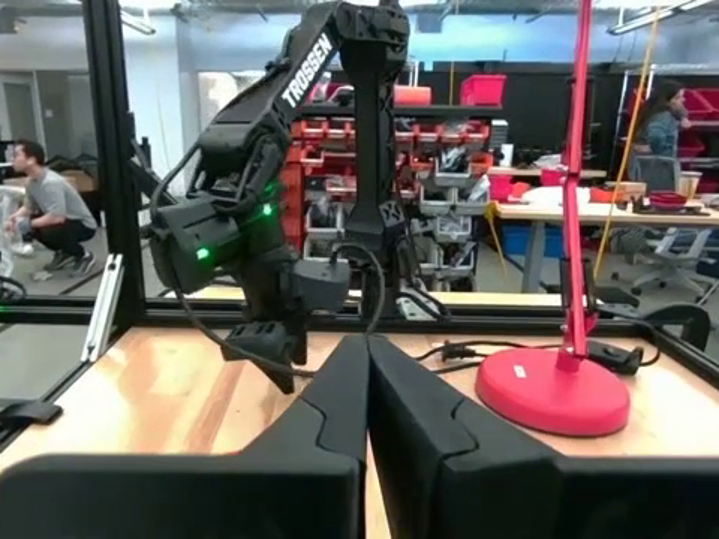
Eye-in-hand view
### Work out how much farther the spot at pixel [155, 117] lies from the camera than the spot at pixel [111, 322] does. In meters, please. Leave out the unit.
4.052

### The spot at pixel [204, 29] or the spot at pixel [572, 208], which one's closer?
spot at pixel [572, 208]

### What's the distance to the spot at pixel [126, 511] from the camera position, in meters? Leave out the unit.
0.034

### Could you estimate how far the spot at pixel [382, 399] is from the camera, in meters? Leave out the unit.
0.085

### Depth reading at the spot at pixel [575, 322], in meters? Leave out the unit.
0.507

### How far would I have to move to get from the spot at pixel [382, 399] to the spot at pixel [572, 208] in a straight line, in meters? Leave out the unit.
0.551

